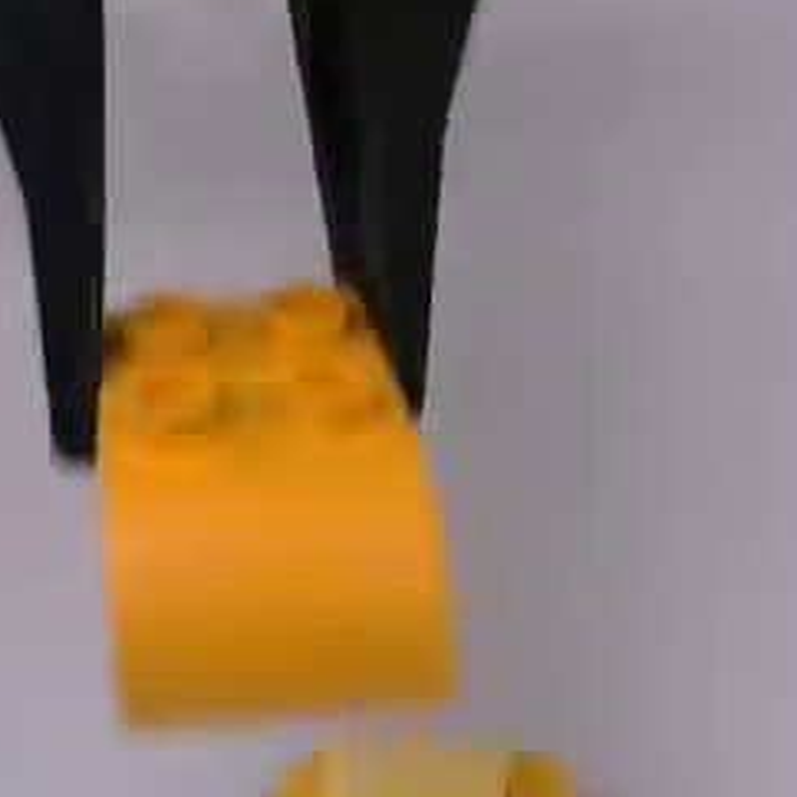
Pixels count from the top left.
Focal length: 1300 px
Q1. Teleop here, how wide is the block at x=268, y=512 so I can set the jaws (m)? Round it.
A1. about 0.03 m

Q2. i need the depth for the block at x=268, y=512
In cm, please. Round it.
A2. about 12 cm

